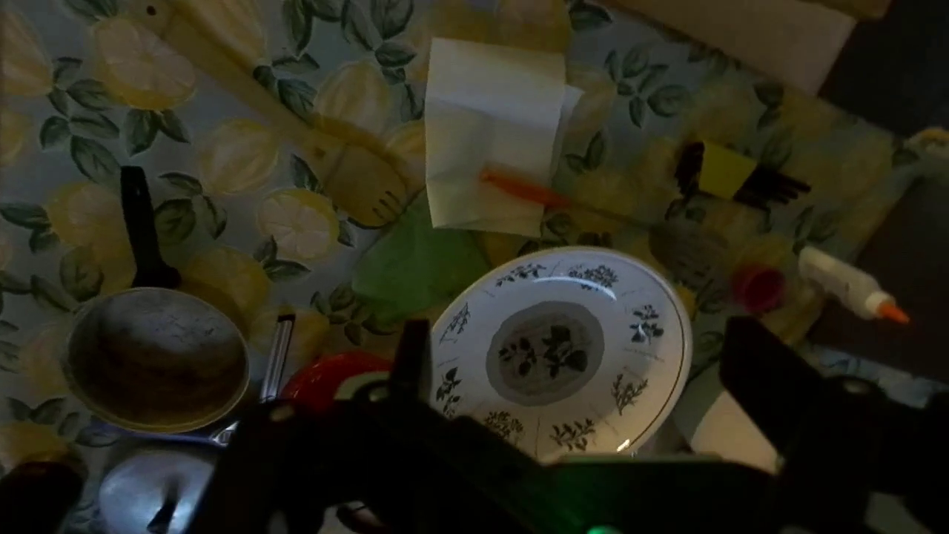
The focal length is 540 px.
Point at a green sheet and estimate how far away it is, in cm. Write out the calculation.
Location: (419, 268)
Endpoints: (386, 303), (456, 230)
Size in pixels = sqrt((456 - 386)^2 + (303 - 230)^2) = 101 px
Real size ≈ 11.2 cm
Distance = focal length * real size / size in pixels = 540 * 11.2 / 101 = 59.9 cm
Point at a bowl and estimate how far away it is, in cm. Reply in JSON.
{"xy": [326, 378], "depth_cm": 57.5}
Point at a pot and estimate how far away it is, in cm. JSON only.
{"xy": [155, 363], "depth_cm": 58.0}
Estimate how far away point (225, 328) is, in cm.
57.9
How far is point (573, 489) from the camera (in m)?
0.080
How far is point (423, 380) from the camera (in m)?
0.136
